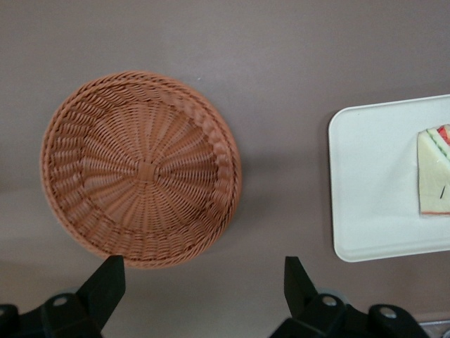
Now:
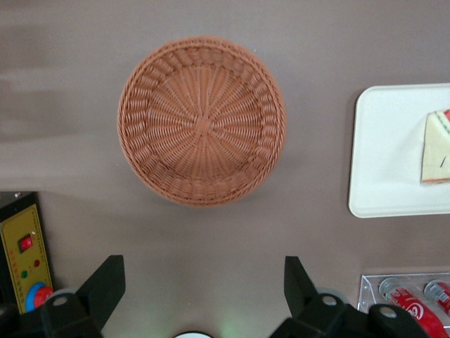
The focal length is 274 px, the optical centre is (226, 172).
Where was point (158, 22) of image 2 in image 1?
[83, 59]
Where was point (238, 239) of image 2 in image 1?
[207, 296]
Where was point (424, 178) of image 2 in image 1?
[423, 210]
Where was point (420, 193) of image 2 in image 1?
[421, 227]
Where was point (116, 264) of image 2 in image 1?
on the gripper
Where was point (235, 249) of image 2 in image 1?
[205, 308]
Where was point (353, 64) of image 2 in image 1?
[318, 83]
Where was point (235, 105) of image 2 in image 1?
[181, 145]
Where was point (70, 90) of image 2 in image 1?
out of view
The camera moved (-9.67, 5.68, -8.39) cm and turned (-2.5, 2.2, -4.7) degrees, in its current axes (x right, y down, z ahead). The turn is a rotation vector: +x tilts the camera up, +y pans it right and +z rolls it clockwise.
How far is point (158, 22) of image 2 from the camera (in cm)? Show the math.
Same point in image 1: (83, 59)
Lens distortion: small
Corrected for the turn = (83, 59) rotated by (2.5, -2.2, 4.7) degrees = (77, 30)
Shift in x = 77 − 158 = -81 px
Pixels from centre = 77 − 226 = -149 px
Depth = (focal length × move right − pixels from centre × move ahead) / shift = (274 × (-9.67) − (-149) × (-8.39)) / (-81) = (-2649.58 − 1250.11) / (-81) = -3899.69 / (-81) = 48.1 cm
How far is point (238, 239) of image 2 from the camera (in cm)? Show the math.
Same point in image 1: (207, 296)
Lens distortion: small
Corrected for the turn = (207, 296) rotated by (2.5, -2.2, 4.7) degrees = (187, 280)
Shift in x = 187 − 238 = -51 px
Pixels from centre = 187 − 226 = -39 px
Depth = (focal length × move right − pixels from centre × move ahead) / shift = (274 × (-9.67) − (-39) × (-8.39)) / (-51) = (-2649.58 − 327.21) / (-51) = -2976.79 / (-51) = 58.4 cm
